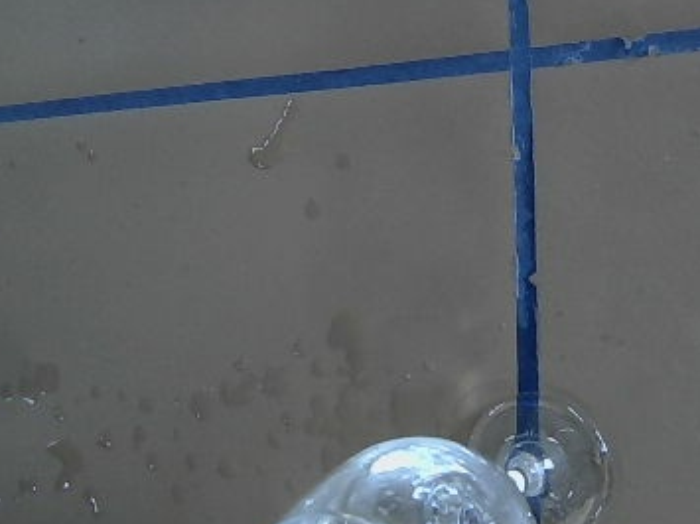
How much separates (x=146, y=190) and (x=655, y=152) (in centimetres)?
27.7

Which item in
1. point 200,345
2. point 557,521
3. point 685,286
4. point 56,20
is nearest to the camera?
point 685,286

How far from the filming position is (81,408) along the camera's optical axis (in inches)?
21.15

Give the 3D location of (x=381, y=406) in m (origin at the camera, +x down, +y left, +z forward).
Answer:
(0.071, -0.016, 0.452)

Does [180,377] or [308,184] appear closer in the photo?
[308,184]

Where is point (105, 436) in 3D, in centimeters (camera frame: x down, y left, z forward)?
(9.7, 13.5, 53.0)

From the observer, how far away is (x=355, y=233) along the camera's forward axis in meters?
0.458

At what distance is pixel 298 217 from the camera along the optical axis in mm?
474

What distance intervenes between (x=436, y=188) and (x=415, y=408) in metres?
0.108

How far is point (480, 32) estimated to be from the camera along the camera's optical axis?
429mm

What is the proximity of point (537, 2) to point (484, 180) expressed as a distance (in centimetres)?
8.7

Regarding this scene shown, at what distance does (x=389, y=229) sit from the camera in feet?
1.478

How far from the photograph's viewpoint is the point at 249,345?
48.7 centimetres

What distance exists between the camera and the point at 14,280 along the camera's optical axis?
561 mm

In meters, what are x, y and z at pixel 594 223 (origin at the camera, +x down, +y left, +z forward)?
(-0.017, -0.110, 0.404)

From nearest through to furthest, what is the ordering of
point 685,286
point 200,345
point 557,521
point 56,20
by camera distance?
point 685,286 < point 557,521 < point 200,345 < point 56,20

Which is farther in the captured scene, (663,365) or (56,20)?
(56,20)

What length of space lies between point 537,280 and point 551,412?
0.061 m

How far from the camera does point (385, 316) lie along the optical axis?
451 mm

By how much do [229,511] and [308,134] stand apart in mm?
201

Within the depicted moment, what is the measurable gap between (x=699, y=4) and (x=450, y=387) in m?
0.208

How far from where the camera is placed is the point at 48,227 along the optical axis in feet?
1.802

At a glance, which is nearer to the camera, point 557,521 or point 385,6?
point 557,521
